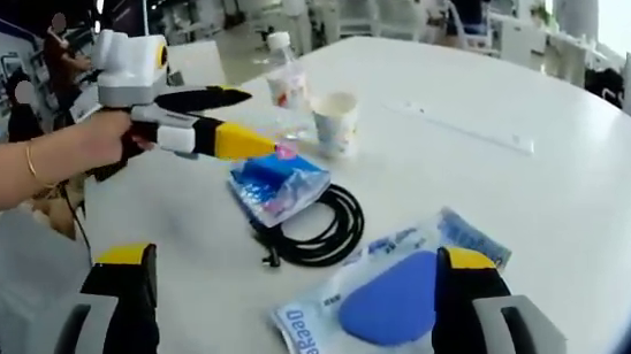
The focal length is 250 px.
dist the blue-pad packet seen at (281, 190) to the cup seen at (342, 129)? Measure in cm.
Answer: 12.2
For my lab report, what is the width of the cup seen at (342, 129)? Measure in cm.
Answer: 5.4
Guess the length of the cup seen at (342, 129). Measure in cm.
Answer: 9.6
